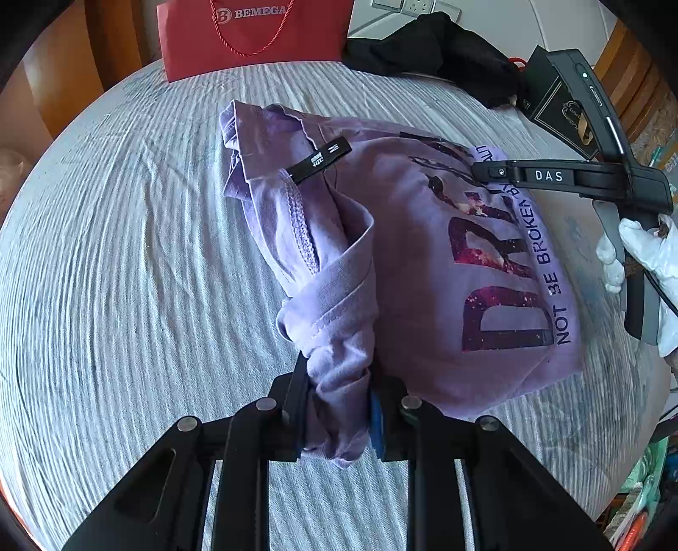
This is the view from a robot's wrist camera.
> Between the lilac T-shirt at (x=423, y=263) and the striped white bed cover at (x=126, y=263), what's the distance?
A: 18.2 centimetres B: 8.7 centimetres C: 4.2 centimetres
A: 18.2 centimetres
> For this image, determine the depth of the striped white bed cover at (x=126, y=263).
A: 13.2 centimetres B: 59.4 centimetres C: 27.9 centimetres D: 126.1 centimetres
A: 13.2 centimetres
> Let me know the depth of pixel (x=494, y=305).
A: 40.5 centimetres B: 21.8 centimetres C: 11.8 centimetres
C: 11.8 centimetres
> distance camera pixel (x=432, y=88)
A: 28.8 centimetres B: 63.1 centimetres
A: 28.8 centimetres
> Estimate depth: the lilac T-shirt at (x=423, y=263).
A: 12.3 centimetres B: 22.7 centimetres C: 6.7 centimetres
A: 12.3 centimetres
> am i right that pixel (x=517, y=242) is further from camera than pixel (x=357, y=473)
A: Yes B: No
A: Yes
